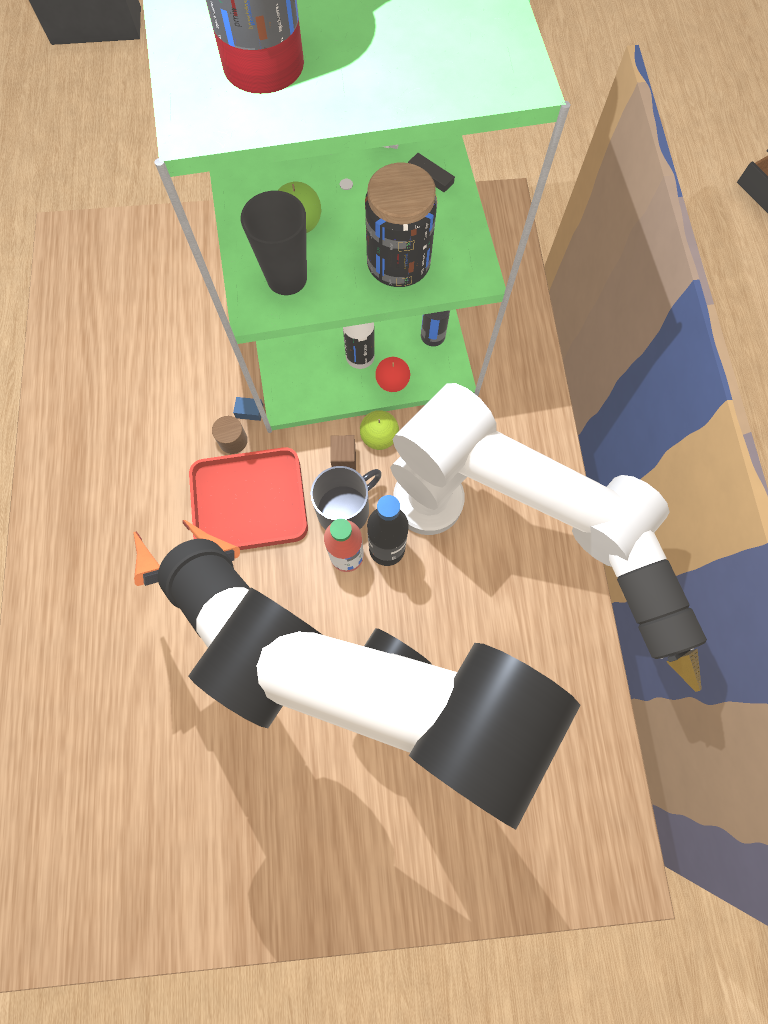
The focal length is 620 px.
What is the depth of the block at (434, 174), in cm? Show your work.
Physical span ~ 7.1 cm
Endpoints: (411, 159), (451, 185)
Span in pixels = sqrt((451 - 411)**2 + (185 - 159)**2) = 48 px
Distance = focal length * physical span / span in pixels = 620 * 7.1 / 48 = 91.7 cm
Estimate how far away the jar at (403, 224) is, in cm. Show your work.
Physical span ~ 8.1 cm
Endpoints: (366, 224), (434, 224)
Span in pixels = 434 - 366 = 68 px
Distance = focal length * physical span / span in pixels = 620 * 8.1 / 68 = 73.9 cm
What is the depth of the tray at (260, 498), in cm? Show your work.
Physical span ~ 18.7 cm
Endpoints: (191, 508), (303, 493)
Span in pixels = sqrt((303 - 191)**2 + (508 - 493)**2) = 113 px
Distance = focal length * physical span / span in pixels = 620 * 18.7 / 113 = 102.6 cm
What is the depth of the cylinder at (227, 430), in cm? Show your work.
Physical span ~ 6.4 cm
Endpoints: (220, 417), (238, 452)
Span in pixels = sqrt((238 - 220)**2 + (452 - 417)**2) = 39 px
Distance = focal length * physical span / span in pixels = 620 * 6.4 / 39 = 101.7 cm
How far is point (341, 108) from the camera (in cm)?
56.4
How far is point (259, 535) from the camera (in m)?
1.026
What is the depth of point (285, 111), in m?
0.562
